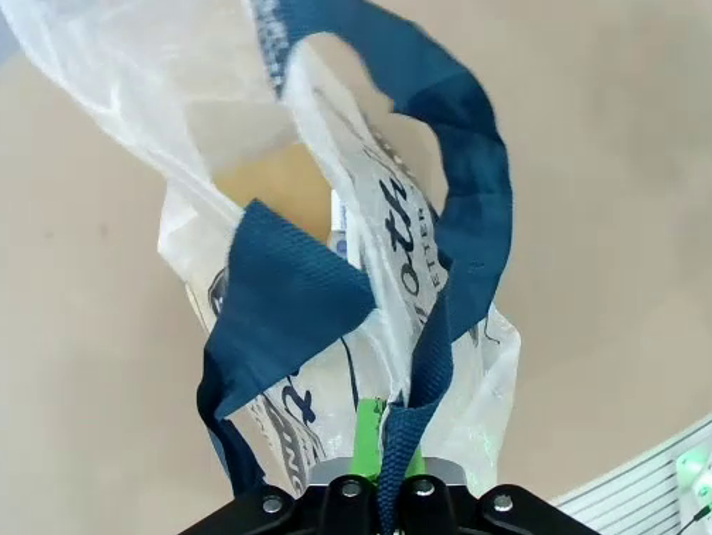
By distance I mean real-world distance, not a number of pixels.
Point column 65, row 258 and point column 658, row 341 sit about 0.563m from each other.
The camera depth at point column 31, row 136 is 0.383m.
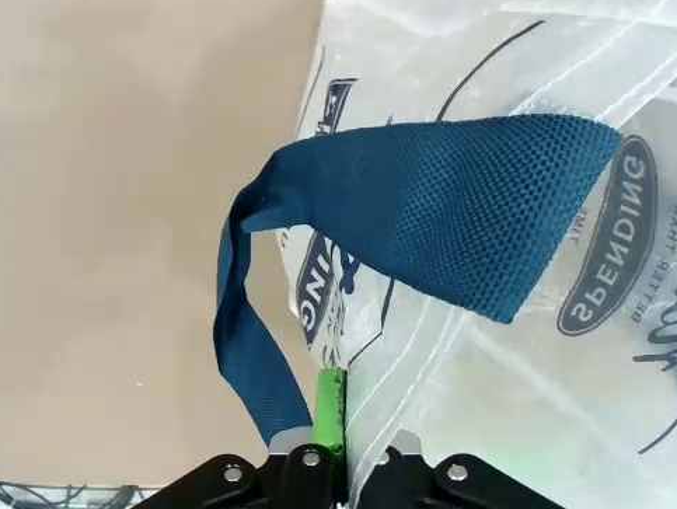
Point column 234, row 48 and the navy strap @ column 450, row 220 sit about 0.288m from each other.
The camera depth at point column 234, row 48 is 0.328m.
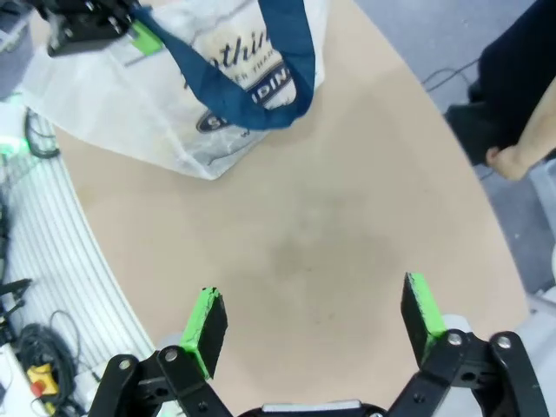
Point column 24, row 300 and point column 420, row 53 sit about 1.569m from each other.
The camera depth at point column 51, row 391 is 0.527m.
